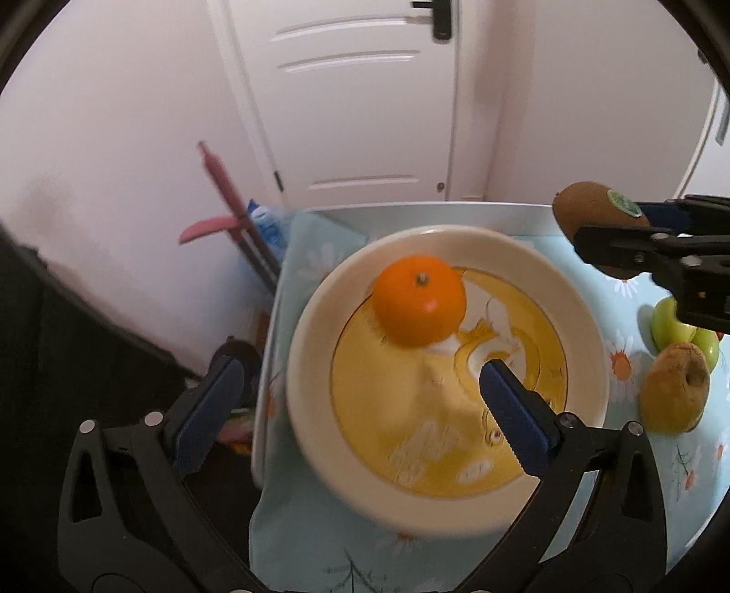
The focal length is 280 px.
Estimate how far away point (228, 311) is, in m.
0.864
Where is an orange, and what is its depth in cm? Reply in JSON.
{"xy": [419, 295], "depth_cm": 15.0}
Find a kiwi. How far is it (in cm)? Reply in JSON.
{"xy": [584, 202], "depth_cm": 10.3}
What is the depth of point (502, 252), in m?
0.189
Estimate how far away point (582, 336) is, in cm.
14.5
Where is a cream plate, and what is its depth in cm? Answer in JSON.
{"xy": [396, 429], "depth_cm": 14.8}
